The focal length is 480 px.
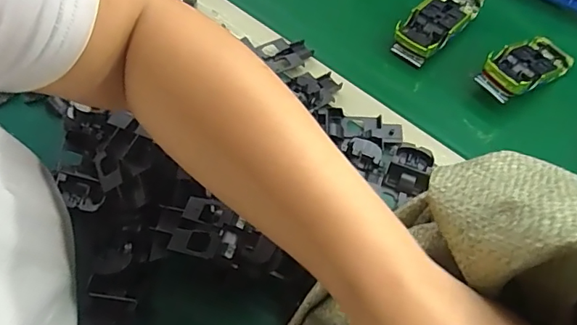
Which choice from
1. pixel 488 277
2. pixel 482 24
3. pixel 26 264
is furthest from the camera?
pixel 482 24

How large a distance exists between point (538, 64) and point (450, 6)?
0.122 meters

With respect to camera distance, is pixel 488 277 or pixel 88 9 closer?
pixel 488 277

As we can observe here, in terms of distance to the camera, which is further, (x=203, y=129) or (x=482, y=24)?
(x=482, y=24)

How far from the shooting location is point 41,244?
0.284 metres

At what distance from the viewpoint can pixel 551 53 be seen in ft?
1.769

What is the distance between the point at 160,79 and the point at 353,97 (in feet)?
0.933

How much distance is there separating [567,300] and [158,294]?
0.278m

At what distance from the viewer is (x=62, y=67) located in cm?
25.3

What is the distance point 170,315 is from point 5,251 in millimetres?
148

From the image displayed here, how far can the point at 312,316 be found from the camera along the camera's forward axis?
1.036 ft

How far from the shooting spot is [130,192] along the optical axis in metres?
0.396

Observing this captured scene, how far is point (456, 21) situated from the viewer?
1.754 feet

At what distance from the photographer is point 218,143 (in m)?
0.244

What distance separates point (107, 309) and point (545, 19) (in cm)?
61.8

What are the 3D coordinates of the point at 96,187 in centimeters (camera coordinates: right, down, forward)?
(-15.6, 1.9, 40.1)

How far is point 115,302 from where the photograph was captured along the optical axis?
36.9 centimetres

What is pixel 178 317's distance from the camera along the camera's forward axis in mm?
375

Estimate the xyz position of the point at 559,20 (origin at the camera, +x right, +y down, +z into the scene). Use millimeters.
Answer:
(358, -186, 605)

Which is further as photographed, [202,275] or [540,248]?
[202,275]

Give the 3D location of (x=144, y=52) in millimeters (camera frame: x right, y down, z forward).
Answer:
(-79, -60, 263)

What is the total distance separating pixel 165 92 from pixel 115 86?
0.178 ft

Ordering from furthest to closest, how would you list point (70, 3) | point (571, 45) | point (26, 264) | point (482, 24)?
point (482, 24) > point (571, 45) > point (26, 264) > point (70, 3)
